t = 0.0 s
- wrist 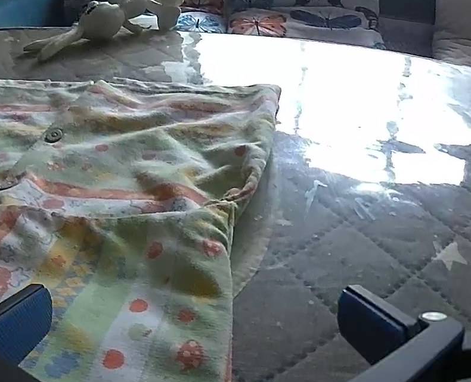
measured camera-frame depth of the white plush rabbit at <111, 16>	19.7 inches
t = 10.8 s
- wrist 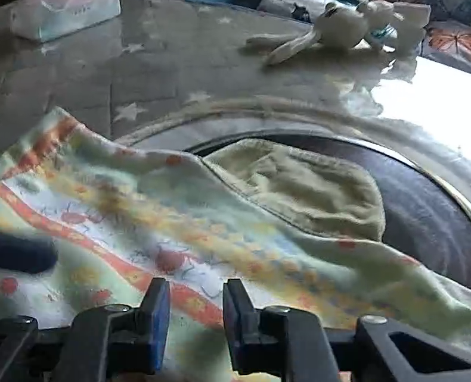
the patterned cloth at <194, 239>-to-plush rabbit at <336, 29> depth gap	8.8 inches
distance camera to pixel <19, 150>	10.0 inches
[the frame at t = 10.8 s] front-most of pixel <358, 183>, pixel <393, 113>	Pixel <358, 183>
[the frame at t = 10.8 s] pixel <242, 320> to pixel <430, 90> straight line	14.7 inches
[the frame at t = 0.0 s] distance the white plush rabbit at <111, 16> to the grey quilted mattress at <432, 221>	17.1 inches
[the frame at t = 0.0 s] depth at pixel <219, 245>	8.2 inches
